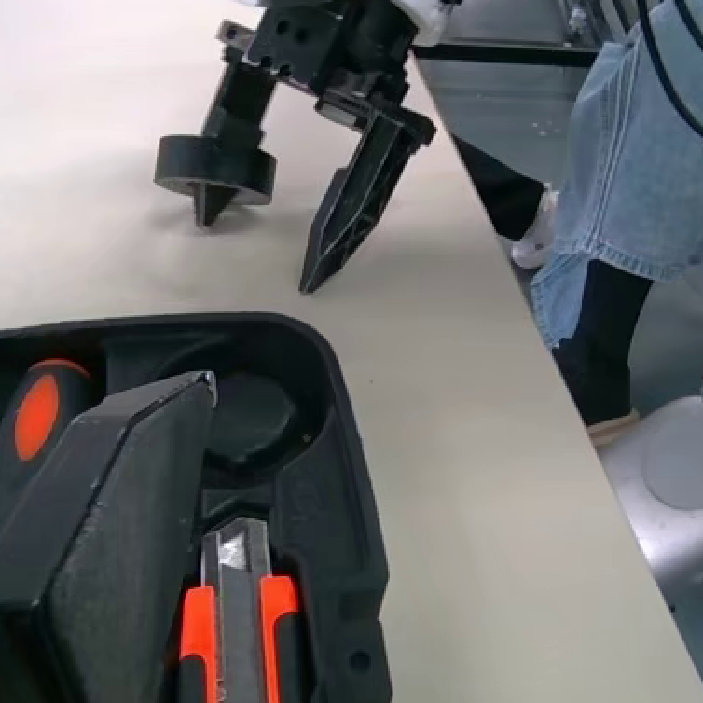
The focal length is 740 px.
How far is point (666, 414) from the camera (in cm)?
40.7
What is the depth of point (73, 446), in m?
0.072
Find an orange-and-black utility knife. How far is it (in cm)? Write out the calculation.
Location: (239, 642)
Opposite edges: (181, 651), (299, 651)
Span in the image = 299 - 181 = 118 px
Real span ≈ 2.8 cm
Depth = focal length * real span / span in the image = 740 * 2.8 / 118 = 17.6 cm
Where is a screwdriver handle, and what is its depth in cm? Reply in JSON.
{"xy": [56, 390], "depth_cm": 22.5}
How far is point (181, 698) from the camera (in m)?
0.166
